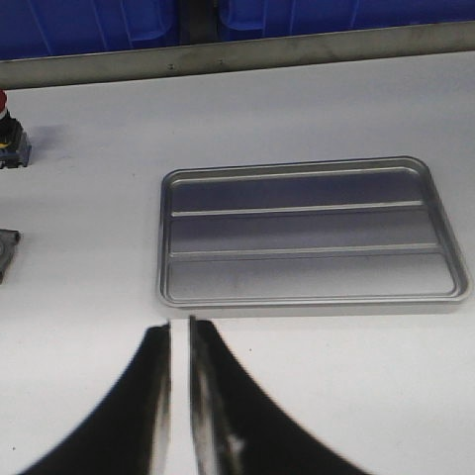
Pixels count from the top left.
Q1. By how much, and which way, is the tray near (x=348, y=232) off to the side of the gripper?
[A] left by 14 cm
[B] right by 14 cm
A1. [B] right by 14 cm

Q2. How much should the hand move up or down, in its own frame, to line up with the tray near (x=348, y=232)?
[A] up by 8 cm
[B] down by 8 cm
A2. [B] down by 8 cm

